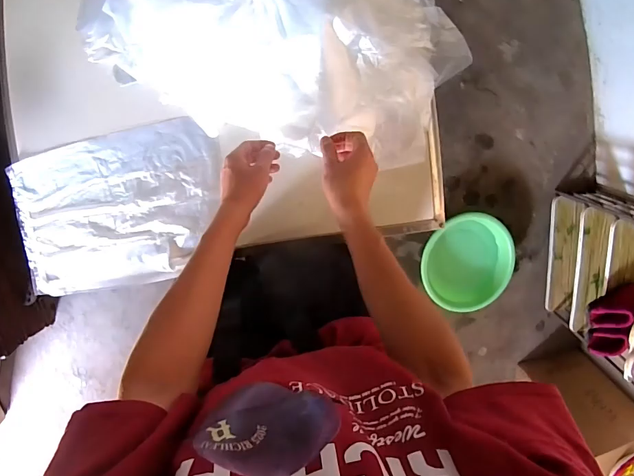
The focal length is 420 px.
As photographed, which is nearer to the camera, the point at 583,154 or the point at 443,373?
the point at 443,373

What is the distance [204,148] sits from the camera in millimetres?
698

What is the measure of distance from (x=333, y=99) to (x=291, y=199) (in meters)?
0.192

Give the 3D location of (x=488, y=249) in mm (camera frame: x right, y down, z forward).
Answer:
(580, 32, 1346)

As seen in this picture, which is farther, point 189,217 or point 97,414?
point 189,217

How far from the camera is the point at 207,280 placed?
0.436 meters

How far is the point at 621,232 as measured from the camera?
98.2cm

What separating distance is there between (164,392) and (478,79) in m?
1.380

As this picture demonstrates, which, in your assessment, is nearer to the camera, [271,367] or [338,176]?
[271,367]

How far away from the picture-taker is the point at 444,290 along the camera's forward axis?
4.426 ft

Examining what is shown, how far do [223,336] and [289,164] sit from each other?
0.316 metres

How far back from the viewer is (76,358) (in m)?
1.369

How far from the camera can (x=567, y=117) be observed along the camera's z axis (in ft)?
4.256

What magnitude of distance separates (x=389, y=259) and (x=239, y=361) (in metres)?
0.204

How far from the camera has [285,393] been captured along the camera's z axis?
319 mm

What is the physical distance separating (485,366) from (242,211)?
4.499 feet

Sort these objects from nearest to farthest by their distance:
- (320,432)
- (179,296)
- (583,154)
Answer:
(320,432) → (179,296) → (583,154)

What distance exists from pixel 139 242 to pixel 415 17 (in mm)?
610

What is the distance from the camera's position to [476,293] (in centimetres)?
136.4

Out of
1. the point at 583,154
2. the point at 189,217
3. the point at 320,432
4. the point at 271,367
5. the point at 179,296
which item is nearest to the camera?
the point at 320,432

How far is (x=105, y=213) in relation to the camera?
0.704 metres

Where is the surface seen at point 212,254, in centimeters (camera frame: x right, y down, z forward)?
(-11.4, 1.7, 44.9)

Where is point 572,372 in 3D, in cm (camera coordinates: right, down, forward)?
(96.6, 48.2, 131.0)
